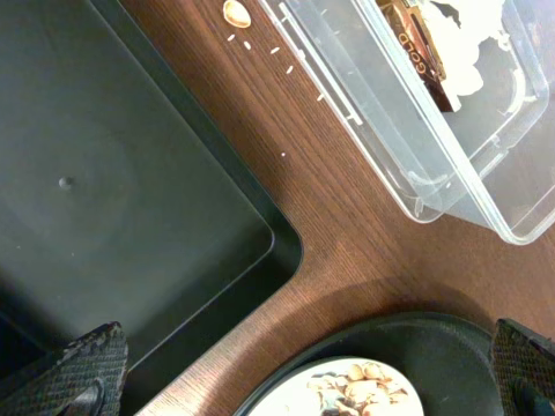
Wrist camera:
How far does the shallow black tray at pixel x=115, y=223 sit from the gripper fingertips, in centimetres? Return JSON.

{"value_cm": 20.3}

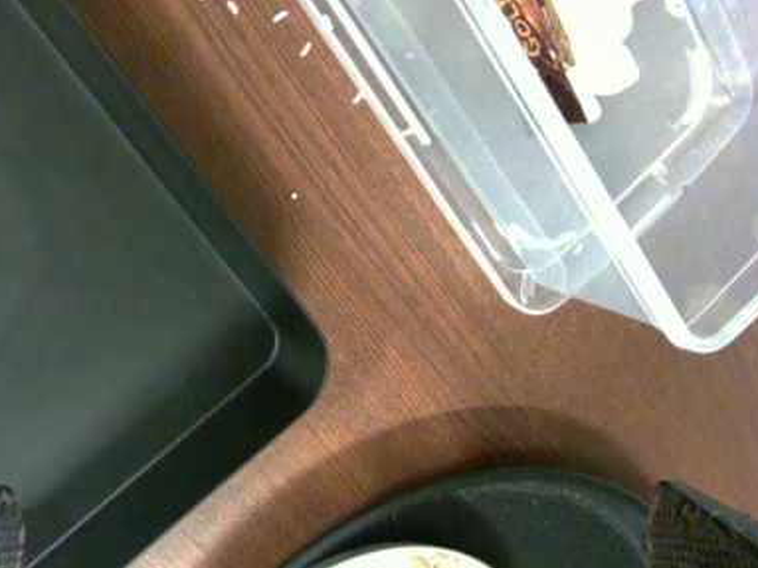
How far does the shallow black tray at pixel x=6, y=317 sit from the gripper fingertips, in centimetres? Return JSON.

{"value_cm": 20.1}

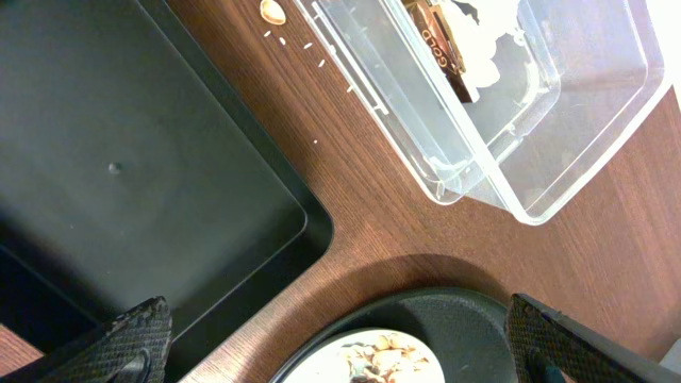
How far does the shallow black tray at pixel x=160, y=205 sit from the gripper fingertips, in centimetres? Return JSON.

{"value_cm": 20.3}

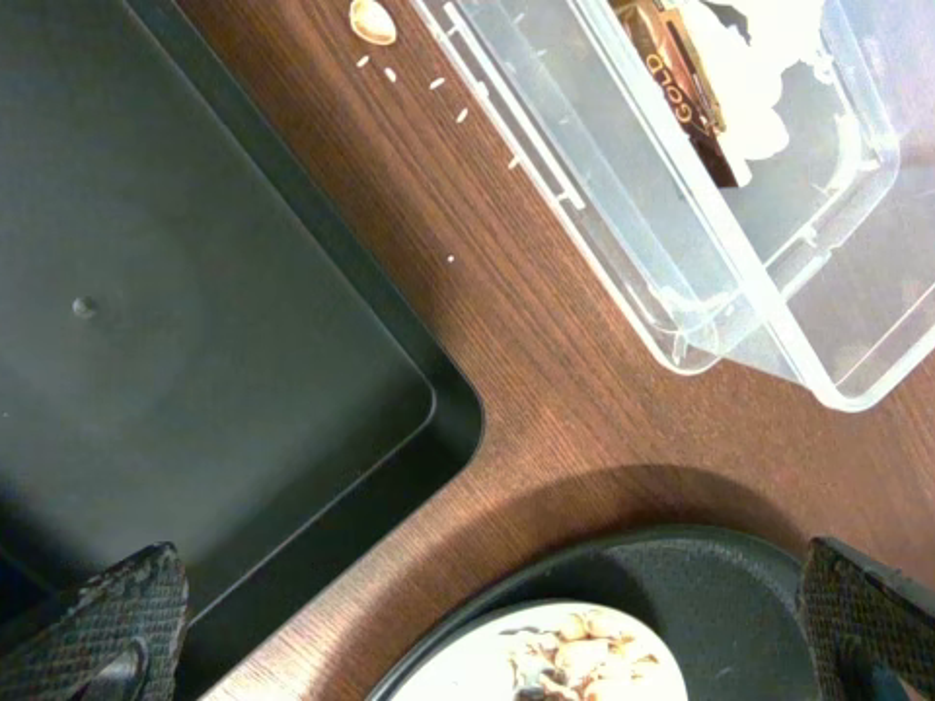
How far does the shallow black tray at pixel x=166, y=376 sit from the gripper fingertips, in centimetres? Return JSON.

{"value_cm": 20.3}

